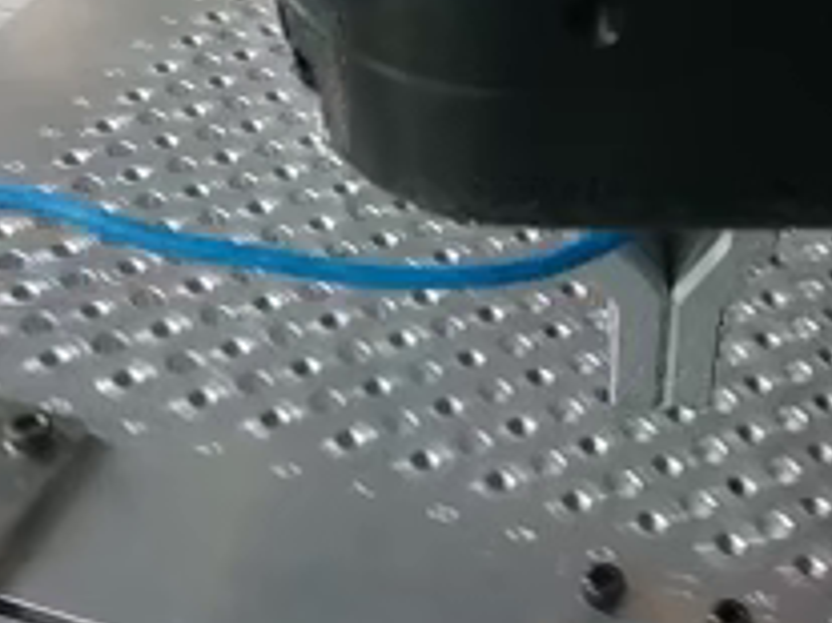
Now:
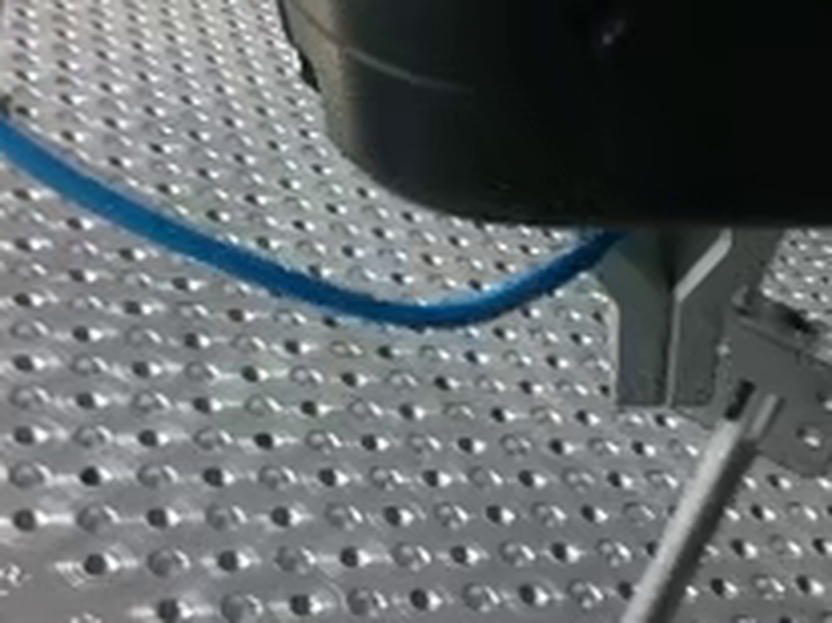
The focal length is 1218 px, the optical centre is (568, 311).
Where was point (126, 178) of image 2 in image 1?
hidden
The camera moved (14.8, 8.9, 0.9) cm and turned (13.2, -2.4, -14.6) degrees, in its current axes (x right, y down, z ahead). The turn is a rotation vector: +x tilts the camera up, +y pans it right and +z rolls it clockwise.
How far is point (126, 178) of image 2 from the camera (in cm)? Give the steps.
In image 1: hidden, so can't triangulate
Estimated depth ≈ 40.4 cm
